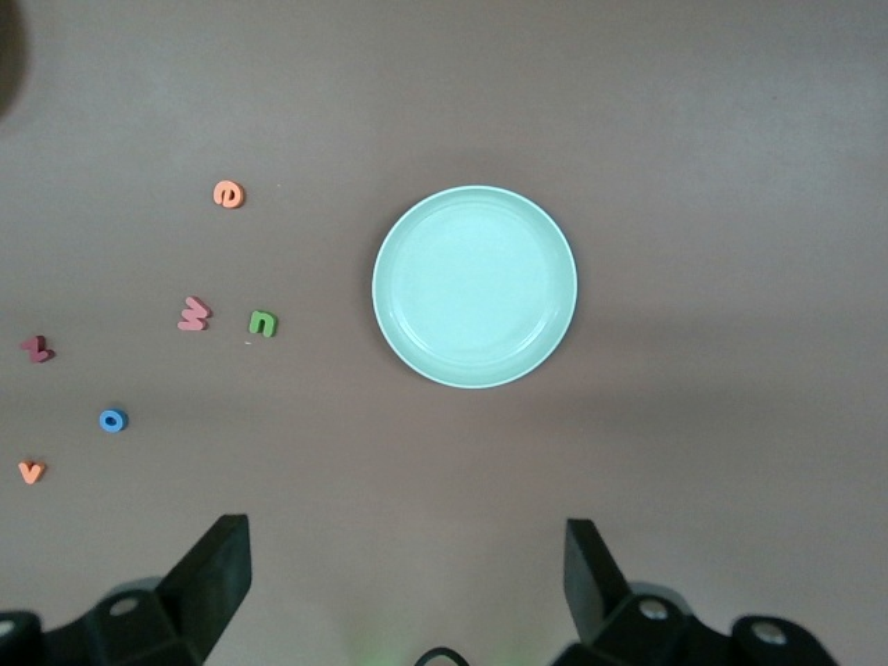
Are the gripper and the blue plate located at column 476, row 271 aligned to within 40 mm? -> No.
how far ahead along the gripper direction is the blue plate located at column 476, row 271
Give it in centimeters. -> 38.4 cm in the pointing direction.
